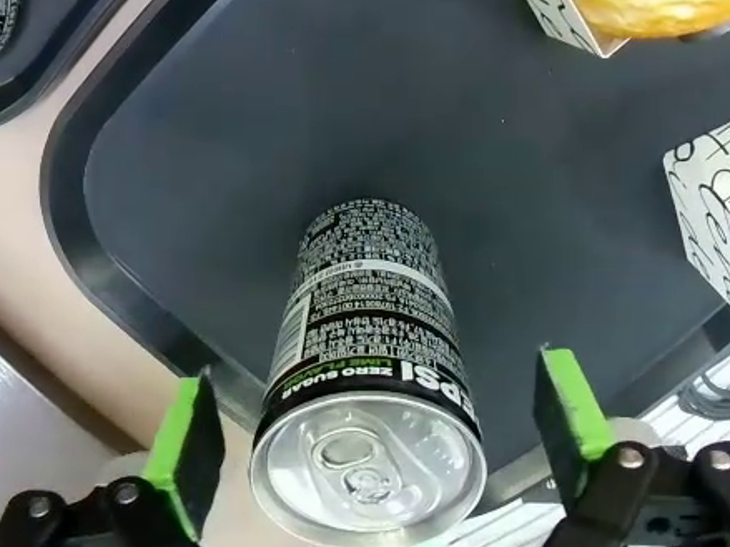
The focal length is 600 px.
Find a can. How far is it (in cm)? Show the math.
Position in the image: (371, 348)
Opposite edges: (263, 401), (459, 354)
Size in the image = sqrt((459 - 263)^2 + (401 - 354)^2) = 202 px
Real size ≈ 4.6 cm
Depth = focal length * real size / size in the image = 600 * 4.6 / 202 = 13.7 cm
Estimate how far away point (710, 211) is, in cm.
17.8
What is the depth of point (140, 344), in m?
0.239
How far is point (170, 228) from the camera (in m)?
0.228
